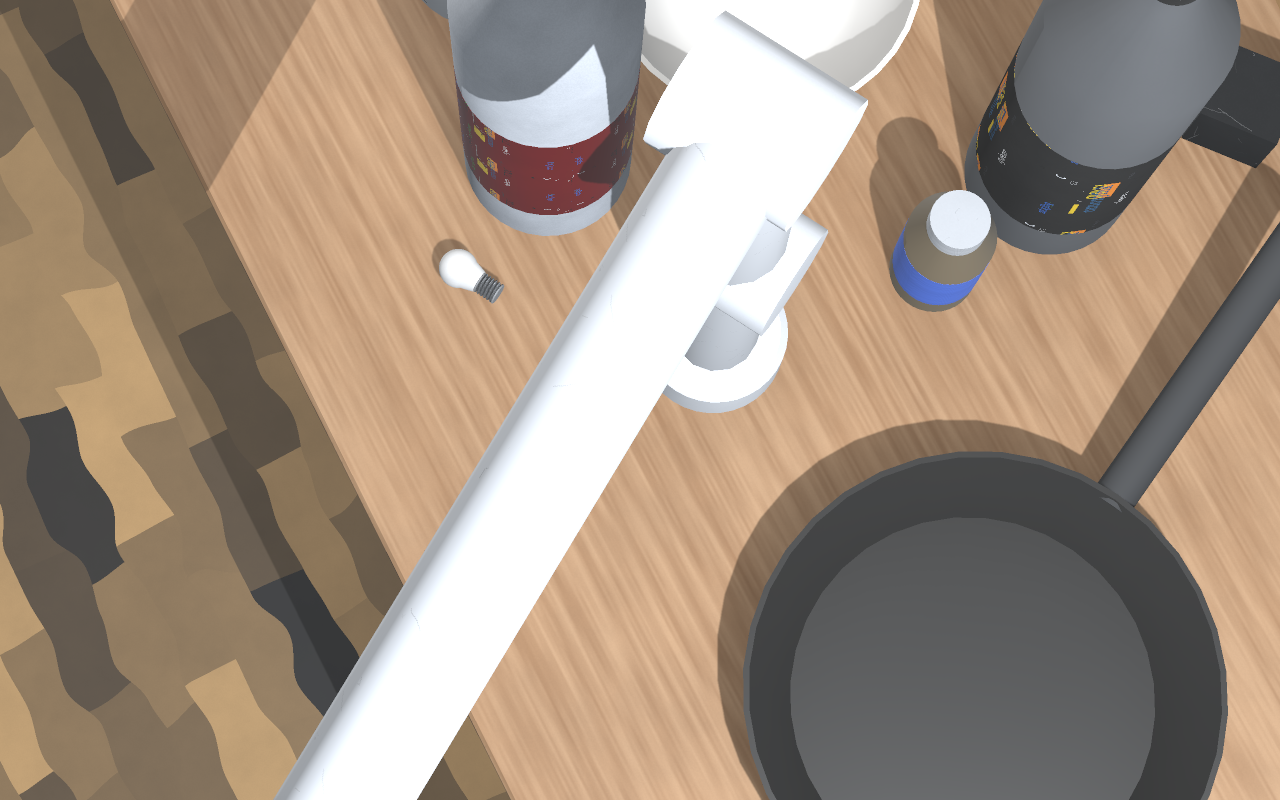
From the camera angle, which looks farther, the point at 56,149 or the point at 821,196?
the point at 56,149

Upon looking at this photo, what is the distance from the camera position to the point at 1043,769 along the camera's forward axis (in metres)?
1.325

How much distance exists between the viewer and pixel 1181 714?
4.318 ft

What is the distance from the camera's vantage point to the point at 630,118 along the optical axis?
126.7cm

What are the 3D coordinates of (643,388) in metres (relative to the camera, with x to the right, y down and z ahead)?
(0.001, -0.004, 0.936)

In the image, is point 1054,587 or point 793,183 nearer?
point 793,183

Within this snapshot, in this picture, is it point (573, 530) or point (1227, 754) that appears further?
point (1227, 754)

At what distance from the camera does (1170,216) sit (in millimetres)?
1391

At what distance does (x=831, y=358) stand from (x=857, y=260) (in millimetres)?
55

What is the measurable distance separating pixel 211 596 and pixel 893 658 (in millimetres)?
864

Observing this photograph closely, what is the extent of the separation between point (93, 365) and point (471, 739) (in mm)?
426

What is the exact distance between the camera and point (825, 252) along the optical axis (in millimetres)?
1381

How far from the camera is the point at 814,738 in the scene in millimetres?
1325

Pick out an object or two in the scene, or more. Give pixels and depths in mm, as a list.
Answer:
- bulb (468, 274): 1354 mm
- bottle (943, 250): 1293 mm

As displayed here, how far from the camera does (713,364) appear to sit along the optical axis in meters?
1.315

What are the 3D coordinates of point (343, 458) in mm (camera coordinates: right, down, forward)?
(-153, 30, 1351)

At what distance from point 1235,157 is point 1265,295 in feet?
0.367

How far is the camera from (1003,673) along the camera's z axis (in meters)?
1.334
